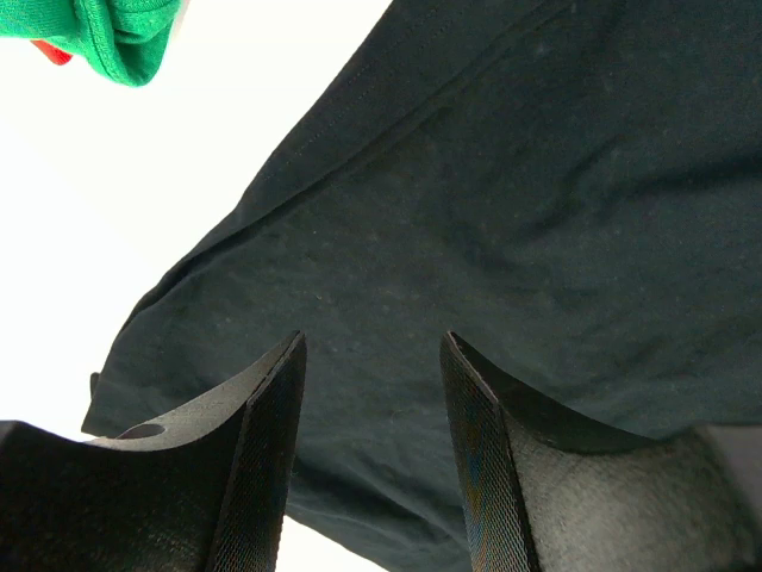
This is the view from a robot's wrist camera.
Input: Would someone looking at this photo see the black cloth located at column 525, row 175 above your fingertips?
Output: Yes.
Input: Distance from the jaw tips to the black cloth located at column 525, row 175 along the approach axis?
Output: About 73 mm, forward only.
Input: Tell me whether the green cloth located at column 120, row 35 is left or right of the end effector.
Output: Left.
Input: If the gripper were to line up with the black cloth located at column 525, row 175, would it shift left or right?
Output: Easy: right.
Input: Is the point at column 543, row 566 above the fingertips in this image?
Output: No.
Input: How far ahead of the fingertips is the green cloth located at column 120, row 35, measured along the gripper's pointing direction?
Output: Approximately 78 mm.
